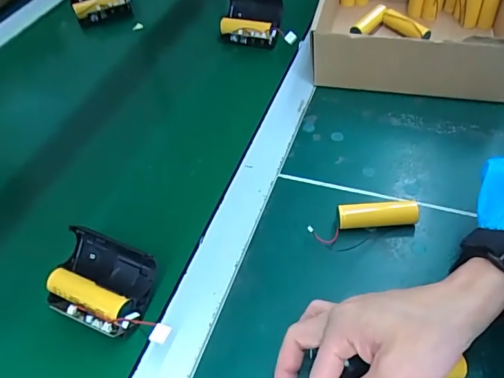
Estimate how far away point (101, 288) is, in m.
0.31
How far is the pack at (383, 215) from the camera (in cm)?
38.6
